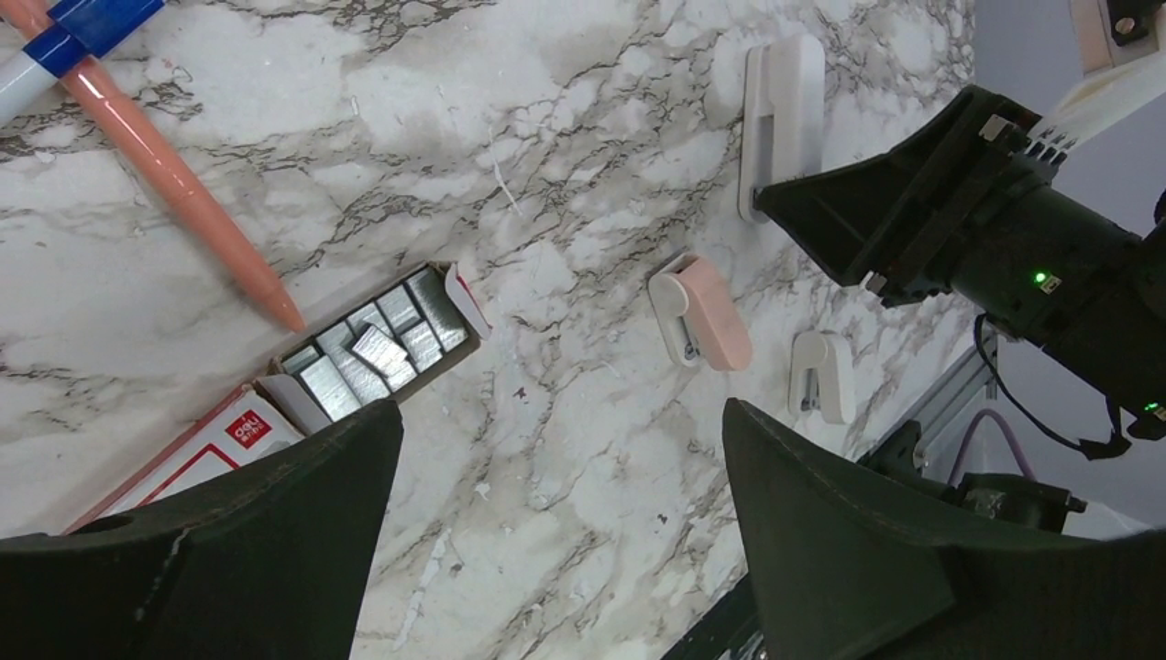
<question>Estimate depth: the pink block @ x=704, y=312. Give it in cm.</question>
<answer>Approximately 30.4 cm.</answer>
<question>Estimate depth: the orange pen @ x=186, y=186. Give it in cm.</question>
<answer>Approximately 17.7 cm.</answer>
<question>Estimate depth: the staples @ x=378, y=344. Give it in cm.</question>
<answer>Approximately 22.2 cm.</answer>
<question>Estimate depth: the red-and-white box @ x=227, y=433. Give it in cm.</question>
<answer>Approximately 18.7 cm.</answer>
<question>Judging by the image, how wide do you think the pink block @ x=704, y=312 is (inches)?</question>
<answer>It's about 1.7 in across.</answer>
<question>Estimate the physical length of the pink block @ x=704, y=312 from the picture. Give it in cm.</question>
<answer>It measures roughly 6.5 cm.</answer>
